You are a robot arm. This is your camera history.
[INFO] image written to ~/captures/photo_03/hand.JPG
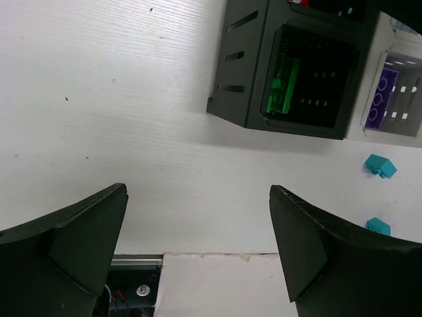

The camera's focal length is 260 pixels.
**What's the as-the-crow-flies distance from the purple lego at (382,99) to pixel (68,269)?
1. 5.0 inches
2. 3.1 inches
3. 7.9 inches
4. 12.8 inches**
4.

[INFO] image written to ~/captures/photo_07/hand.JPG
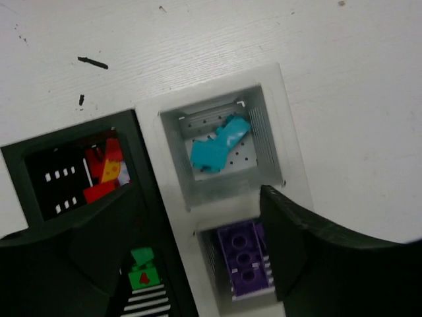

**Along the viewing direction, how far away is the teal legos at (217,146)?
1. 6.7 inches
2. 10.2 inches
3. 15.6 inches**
2.

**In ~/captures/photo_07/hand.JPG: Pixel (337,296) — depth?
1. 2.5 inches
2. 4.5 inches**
1.

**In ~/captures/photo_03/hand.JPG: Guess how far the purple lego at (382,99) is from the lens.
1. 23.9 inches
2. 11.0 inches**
2.

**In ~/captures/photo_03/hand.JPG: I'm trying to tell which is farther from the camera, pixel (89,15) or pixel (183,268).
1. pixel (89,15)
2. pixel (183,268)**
2.

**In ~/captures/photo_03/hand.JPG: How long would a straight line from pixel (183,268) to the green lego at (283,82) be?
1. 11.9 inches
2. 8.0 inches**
1.

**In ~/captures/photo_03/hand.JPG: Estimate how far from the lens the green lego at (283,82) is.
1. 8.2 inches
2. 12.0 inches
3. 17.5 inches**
2.

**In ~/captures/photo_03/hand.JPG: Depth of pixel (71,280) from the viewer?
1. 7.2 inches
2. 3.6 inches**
2.

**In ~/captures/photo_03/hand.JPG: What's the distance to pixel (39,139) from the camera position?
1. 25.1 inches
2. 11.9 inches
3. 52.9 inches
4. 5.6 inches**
2.

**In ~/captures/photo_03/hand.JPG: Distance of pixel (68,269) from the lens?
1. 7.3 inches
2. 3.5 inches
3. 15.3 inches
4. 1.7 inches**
2.

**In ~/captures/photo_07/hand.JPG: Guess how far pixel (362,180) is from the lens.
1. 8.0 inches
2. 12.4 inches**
2.

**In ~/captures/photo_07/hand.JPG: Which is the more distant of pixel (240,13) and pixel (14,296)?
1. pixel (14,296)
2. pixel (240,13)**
2.

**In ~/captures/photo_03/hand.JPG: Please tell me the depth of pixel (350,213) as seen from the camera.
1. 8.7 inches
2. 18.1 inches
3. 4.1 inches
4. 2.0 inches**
2.

